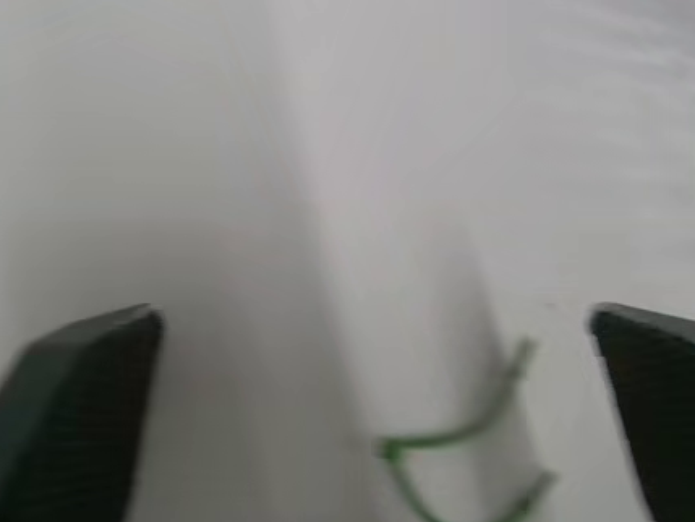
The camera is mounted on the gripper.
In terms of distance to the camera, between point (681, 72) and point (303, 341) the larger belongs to point (681, 72).
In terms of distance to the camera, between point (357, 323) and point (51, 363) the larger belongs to point (357, 323).
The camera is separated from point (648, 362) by nine centimetres.
